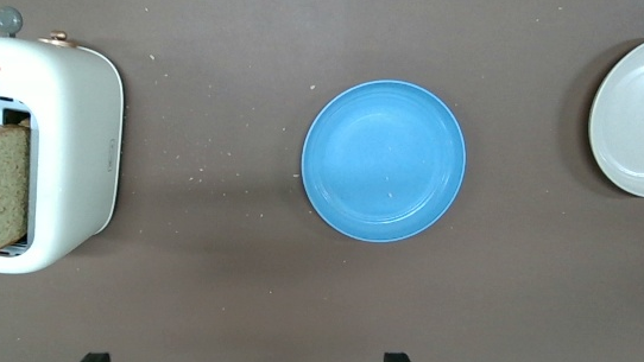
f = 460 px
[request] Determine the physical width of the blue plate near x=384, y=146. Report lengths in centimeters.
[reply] Something like 19.9 centimeters.
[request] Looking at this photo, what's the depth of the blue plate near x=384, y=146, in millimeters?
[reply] Roughly 571 millimeters.
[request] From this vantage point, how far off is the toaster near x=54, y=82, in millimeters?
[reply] 406 millimeters or so.
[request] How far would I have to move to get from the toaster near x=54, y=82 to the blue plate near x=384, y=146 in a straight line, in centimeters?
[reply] Somewhere around 37.1 centimeters.
